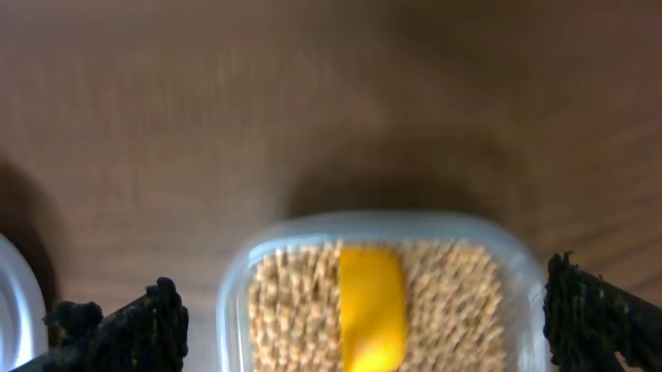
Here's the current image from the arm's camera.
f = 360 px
[INFO] in-hand camera vertical offset from the tool axis to the tan beans (meters; use signs: + is up): -0.071
[INFO] fingers to the tan beans forward along the tool axis (meters): 0.069
[INFO] the tan beans left-right relation to gripper: left
[INFO] the yellow scoop separation from fingertips (meters): 0.075
